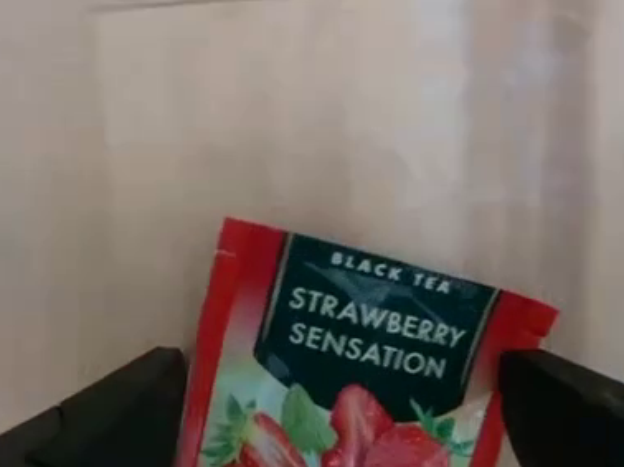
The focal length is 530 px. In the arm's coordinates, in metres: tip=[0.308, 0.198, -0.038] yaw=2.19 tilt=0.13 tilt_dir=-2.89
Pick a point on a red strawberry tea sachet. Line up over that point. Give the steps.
Red strawberry tea sachet: at (357, 415)
Going straight down, the gripper lands at: (345, 358)
Gap right in the picture ≈ 0.001 m
Gap up in the picture ≈ -0.008 m
Picture right, in the arm's axes = (cos(yaw), sin(yaw)) = (cos(2.19), sin(2.19)) = (-0.580, 0.814)
Picture up, in the arm's axes = (-sin(yaw), cos(yaw)) = (-0.814, -0.580)
Move = gap right × picture right + gap up × picture up = 0.001 × (-0.580, 0.814) + (-0.008) × (-0.814, -0.580) = (0.006, 0.005) m
Target = tip + move = (0.308, 0.198) + (0.006, 0.005) = (0.314, 0.203) m
Distance to move = √(0.006² + 0.005²) = 0.008 m
Lined up before the move (within 0.02 m)? 0.008 < 0.02, so yes
